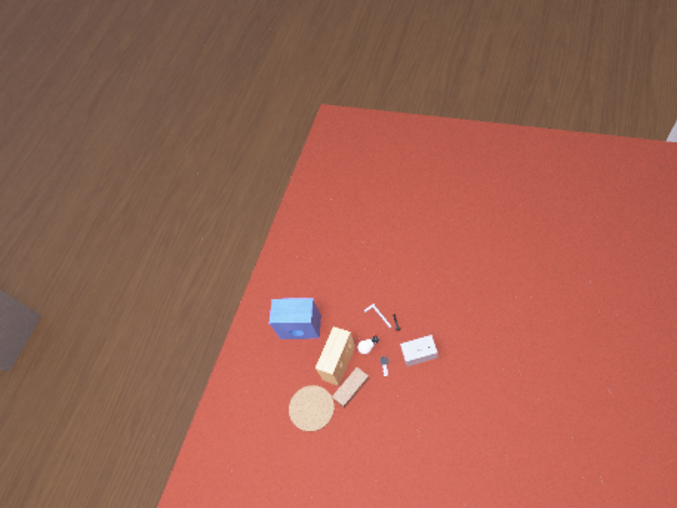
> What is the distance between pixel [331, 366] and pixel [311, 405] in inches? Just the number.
4.2
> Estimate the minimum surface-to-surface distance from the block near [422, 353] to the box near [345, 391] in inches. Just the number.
3.2
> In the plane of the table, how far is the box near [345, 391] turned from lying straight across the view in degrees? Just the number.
49
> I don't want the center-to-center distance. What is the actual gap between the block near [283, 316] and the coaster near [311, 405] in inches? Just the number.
4.2
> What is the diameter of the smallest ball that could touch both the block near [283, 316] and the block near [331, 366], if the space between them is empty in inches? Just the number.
1.8
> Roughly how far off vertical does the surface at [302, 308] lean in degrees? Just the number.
90
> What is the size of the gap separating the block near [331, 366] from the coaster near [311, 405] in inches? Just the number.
0.6
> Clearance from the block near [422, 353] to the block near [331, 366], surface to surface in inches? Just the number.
3.9
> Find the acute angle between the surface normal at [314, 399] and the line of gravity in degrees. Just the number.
0
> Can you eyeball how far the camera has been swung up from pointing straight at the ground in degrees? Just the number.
32
